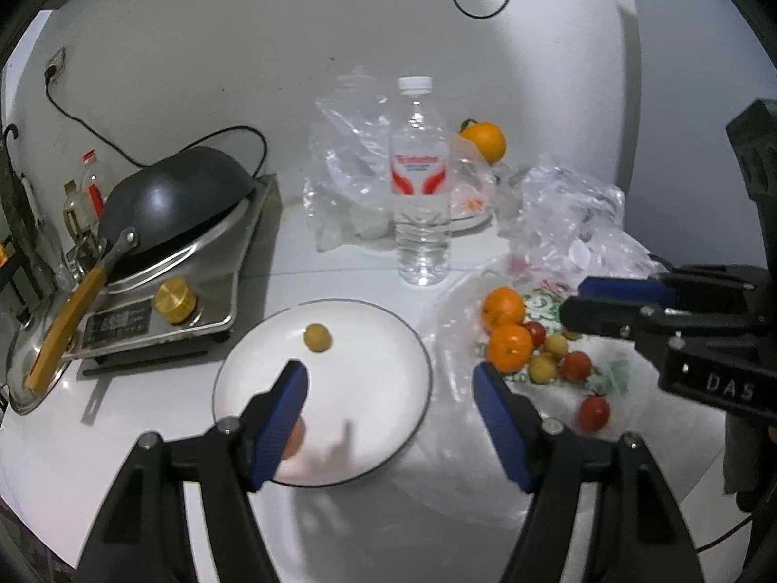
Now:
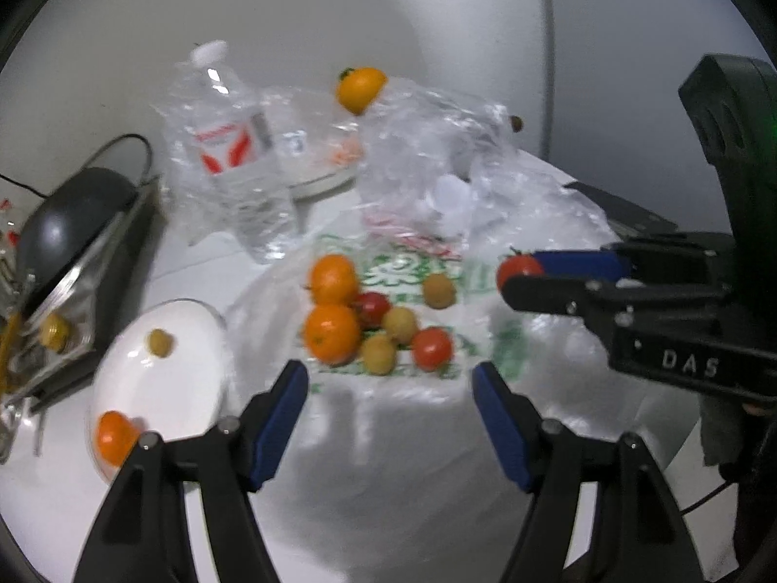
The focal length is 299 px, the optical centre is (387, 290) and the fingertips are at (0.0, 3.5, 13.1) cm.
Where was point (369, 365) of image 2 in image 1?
[537, 375]
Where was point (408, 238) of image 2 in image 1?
[549, 283]
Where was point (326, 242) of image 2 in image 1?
[490, 276]
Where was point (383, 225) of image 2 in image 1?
[536, 271]
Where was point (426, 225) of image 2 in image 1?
[566, 276]
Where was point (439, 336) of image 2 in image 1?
[583, 358]
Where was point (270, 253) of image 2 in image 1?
[421, 276]
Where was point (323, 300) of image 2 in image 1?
[503, 321]
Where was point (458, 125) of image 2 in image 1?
[595, 203]
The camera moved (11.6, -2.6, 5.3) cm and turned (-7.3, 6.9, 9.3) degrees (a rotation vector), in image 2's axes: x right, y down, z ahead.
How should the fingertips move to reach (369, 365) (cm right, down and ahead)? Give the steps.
Match in image 1: (537, 375)
Lens distortion: too large to triangulate
Estimated depth ~ 18.4 cm
Right of the camera = (x - centre x) * depth / focal length = (369 - 387) * 18.4 / 299 = -1.1 cm
Down from the camera = (y - centre y) * depth / focal length = (365 - 290) * 18.4 / 299 = 4.6 cm
Offset = (right, down, depth) - fingertips = (-1.1, 4.6, 18.4) - (0.0, 3.5, 13.1) = (-1.1, 1.1, 5.3) cm
If I closed now, would that point be between the fingertips? no
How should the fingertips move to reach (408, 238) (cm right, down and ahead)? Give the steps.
Match in image 1: (549, 283)
Lens distortion: too large to triangulate
Estimated depth ~ 25.3 cm
Right of the camera = (x - centre x) * depth / focal length = (408 - 387) * 25.3 / 299 = 1.8 cm
Down from the camera = (y - centre y) * depth / focal length = (238 - 290) * 25.3 / 299 = -4.4 cm
Offset = (right, down, depth) - fingertips = (1.8, -4.4, 25.3) - (0.0, 3.5, 13.1) = (1.8, -7.9, 12.2) cm
If I closed now, would that point be between the fingertips? no
